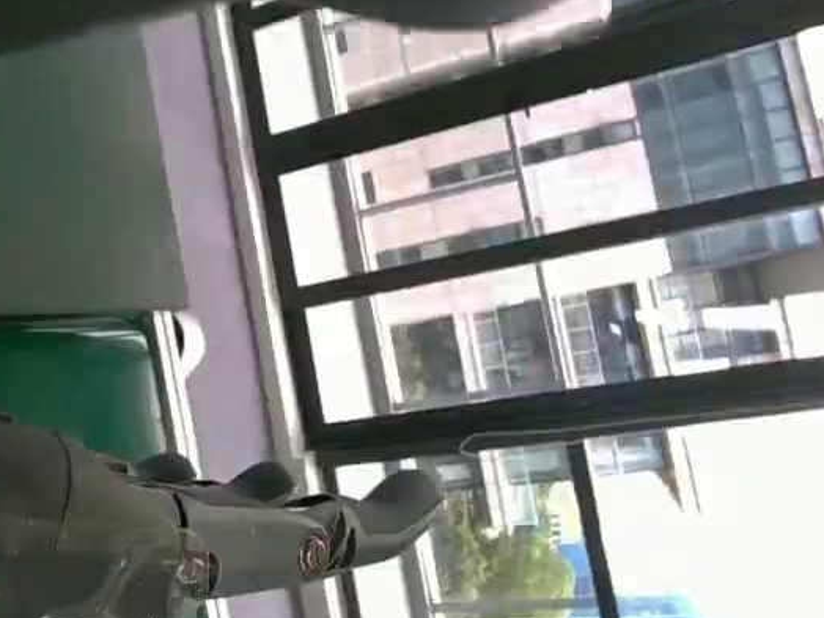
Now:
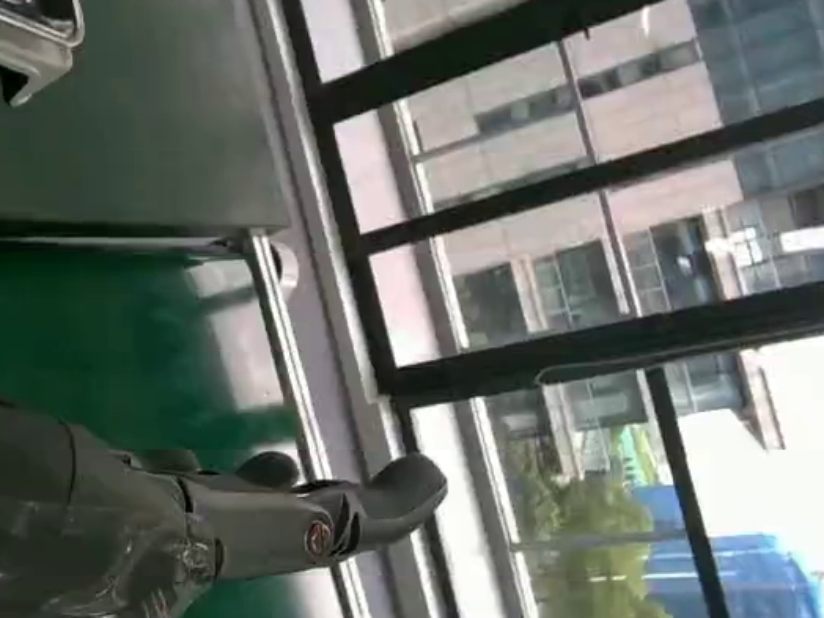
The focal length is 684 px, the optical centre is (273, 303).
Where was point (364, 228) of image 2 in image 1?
[301, 281]
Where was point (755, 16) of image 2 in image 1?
[689, 102]
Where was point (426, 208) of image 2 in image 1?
[369, 261]
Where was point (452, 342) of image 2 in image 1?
[385, 398]
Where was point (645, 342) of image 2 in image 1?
[572, 414]
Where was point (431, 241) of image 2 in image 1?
[370, 297]
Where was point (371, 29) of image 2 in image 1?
[327, 81]
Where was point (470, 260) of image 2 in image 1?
[413, 311]
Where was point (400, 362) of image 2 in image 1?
[329, 418]
